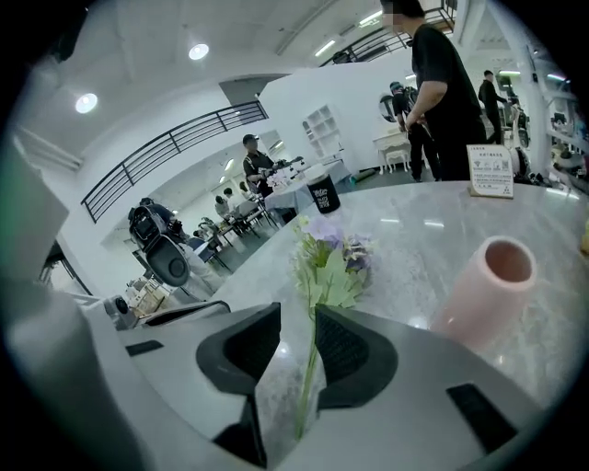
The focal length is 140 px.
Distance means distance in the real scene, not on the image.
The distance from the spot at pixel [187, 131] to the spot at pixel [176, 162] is 1.03m.
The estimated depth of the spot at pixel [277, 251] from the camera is 0.42m.
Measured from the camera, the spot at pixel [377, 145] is 2.24m away.
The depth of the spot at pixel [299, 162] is 3.83m.
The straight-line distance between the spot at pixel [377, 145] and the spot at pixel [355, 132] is 0.65m.
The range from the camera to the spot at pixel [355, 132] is 2.53m.
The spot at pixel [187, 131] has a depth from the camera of 2.70m.
